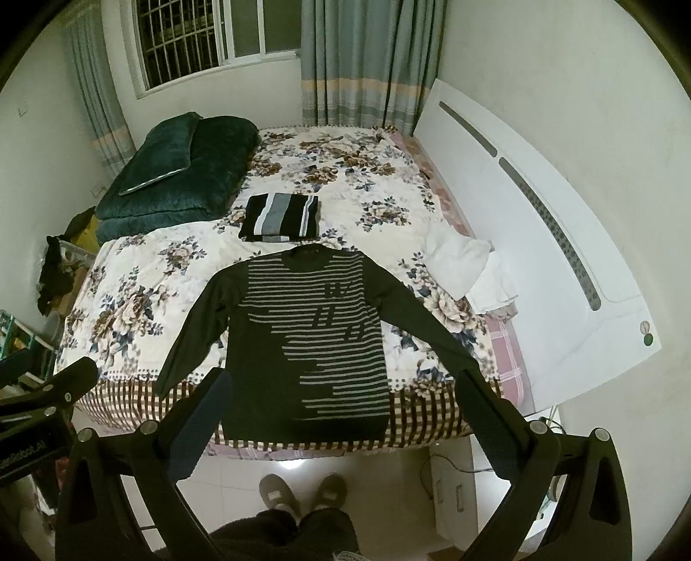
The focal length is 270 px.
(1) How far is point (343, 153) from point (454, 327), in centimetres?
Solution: 107.3
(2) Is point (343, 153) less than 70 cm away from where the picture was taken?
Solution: no
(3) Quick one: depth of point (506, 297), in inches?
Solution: 32.6
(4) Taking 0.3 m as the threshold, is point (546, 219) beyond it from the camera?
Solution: yes
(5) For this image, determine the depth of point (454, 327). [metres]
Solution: 0.817
